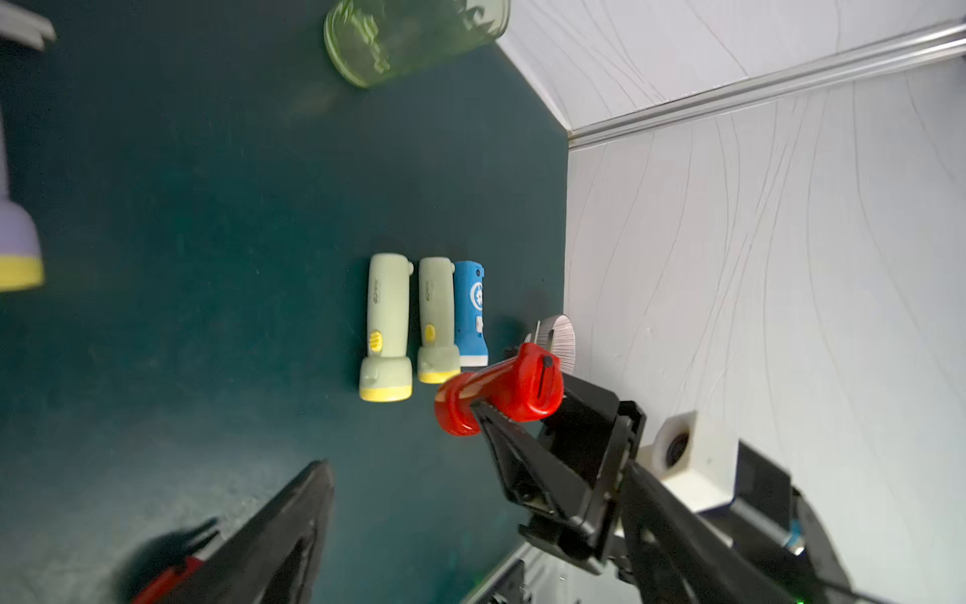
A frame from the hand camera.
Query: Must the end effector translate rightward to align with the held flashlight located at (501, 389)? Write 1 for yes and 0 for no.
Result: 1
Query: how far do the fingers have to go forward to get to the held flashlight located at (501, 389)
Result: About 91mm, forward only.
